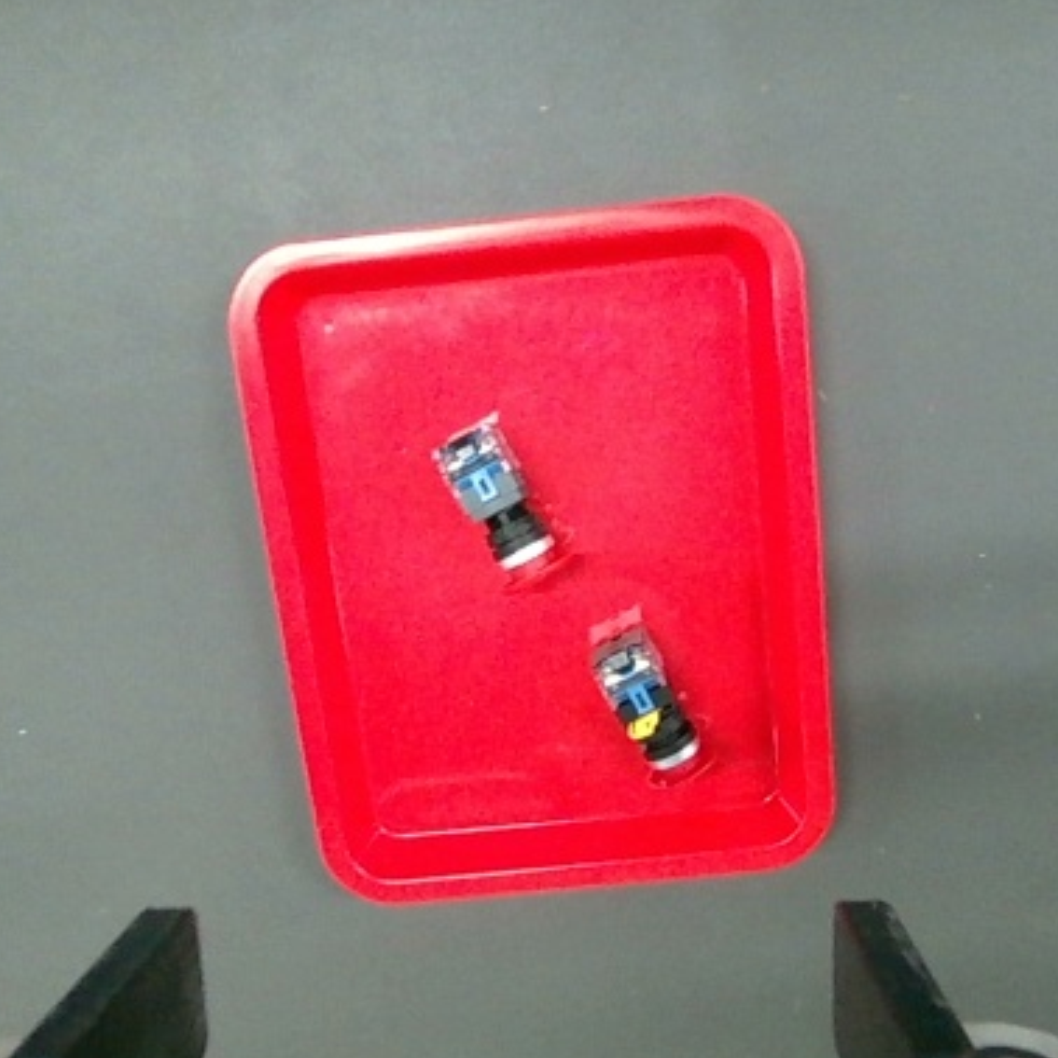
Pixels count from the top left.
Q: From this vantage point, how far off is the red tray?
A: about 522 mm
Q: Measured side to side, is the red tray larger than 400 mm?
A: no
